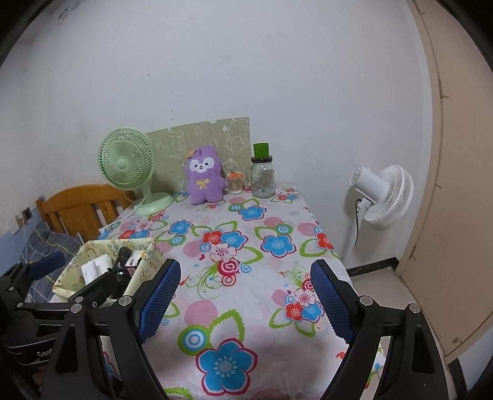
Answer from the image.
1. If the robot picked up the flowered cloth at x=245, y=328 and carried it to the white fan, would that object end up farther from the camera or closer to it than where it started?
farther
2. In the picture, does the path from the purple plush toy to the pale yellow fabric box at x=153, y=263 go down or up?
down
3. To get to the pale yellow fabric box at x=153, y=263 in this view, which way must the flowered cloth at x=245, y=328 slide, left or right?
left
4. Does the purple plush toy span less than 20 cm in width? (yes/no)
yes
